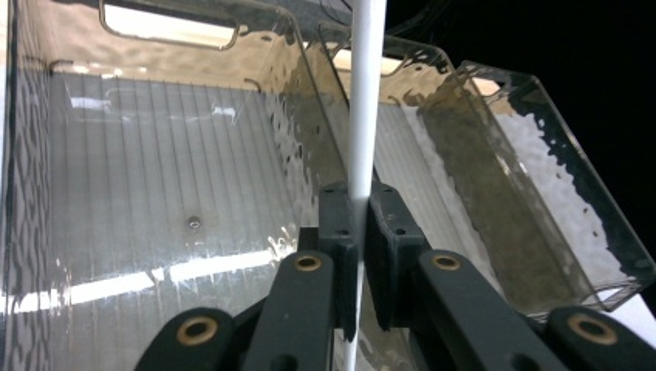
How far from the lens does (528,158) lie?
1.458 feet

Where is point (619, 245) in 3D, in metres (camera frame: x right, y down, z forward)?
(0.324, 0.066, 0.370)

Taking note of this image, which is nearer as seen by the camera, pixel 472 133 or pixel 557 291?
pixel 557 291

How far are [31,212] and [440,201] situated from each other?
319 millimetres

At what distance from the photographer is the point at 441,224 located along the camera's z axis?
1.091ft

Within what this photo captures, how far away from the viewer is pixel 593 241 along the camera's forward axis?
0.390 metres

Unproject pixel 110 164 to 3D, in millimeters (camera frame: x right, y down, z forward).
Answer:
(-137, -14, 211)

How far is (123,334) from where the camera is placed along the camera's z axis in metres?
0.176

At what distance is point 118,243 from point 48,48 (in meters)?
0.140

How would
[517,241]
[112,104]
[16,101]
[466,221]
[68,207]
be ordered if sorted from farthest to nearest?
1. [466,221]
2. [517,241]
3. [112,104]
4. [68,207]
5. [16,101]

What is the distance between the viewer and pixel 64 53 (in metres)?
0.225

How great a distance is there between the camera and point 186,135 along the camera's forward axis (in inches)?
9.66

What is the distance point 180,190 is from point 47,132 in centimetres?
8.1

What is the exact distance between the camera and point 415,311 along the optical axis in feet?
0.250

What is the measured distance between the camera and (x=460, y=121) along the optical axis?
13.52 inches

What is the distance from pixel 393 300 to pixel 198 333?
43 millimetres

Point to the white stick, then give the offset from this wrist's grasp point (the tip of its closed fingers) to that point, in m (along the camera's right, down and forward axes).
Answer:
(364, 99), offset (-0.001, -0.029, -0.031)

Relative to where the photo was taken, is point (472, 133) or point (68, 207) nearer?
point (68, 207)
